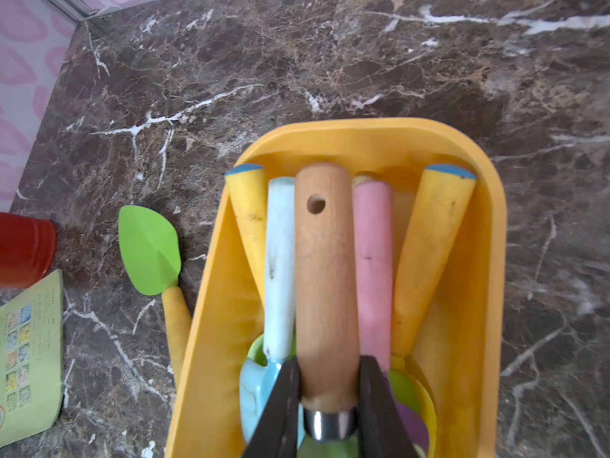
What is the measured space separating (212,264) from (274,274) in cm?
4.8

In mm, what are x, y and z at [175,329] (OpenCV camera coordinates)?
(-110, 80, 226)

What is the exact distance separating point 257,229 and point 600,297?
207 millimetres

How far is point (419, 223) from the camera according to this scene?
0.13 meters

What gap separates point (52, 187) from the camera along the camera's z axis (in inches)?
16.02

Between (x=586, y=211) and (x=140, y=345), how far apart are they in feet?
1.26

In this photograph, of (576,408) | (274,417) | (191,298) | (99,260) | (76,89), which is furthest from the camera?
(76,89)

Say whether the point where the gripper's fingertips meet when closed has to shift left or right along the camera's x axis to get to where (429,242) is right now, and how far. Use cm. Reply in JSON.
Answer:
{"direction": "right", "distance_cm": 5.8}

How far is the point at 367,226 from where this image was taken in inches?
5.90

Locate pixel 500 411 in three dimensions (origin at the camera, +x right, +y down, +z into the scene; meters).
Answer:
(0.119, 0.103, 0.148)

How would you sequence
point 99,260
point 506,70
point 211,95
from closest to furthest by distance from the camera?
point 506,70
point 211,95
point 99,260

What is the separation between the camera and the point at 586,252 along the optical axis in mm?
145

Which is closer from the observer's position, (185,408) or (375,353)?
(375,353)

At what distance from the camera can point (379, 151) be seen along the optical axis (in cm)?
16.2

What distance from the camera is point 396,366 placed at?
0.481ft

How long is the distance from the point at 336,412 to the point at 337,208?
0.06m

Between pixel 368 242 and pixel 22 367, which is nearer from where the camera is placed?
pixel 368 242

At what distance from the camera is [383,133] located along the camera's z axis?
14.6cm

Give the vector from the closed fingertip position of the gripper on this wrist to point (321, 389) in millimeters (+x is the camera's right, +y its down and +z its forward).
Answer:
(-1, -5, -16)

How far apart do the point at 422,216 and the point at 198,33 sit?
0.37 m

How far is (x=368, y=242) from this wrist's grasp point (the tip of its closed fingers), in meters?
0.07

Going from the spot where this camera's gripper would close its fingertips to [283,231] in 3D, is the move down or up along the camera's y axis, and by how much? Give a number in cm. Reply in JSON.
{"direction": "up", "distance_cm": 5.0}

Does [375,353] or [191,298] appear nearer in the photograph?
[375,353]

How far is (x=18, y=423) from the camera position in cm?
31.8

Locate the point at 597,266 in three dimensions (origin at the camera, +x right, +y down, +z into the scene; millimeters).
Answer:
(174, 21, 141)

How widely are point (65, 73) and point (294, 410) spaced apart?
641mm

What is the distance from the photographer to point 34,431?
30.2 centimetres
